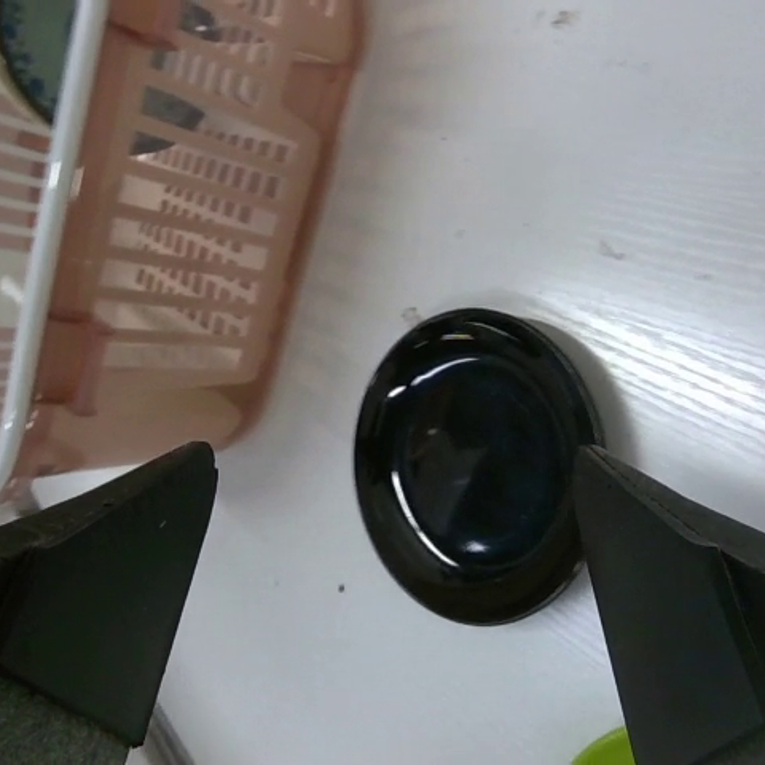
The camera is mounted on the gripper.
The z-distance from the camera to the black plate at x=477, y=415 is 31 centimetres.
In the photo, the dish rack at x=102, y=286 is found to the left of the gripper.
The lateral shift required before the jaws line up with the black plate at x=477, y=415 is 4 centimetres to the right.
